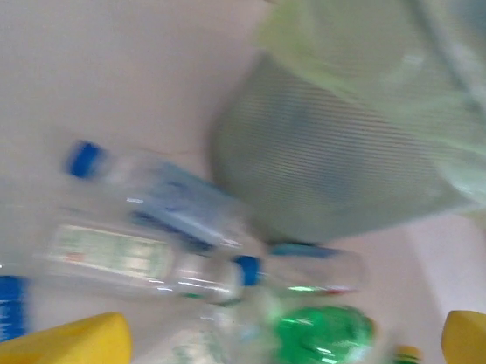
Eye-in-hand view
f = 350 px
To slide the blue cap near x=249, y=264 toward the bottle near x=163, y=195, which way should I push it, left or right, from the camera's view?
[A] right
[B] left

[B]

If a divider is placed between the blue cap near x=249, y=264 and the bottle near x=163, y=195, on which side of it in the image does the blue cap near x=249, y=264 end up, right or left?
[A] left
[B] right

[B]

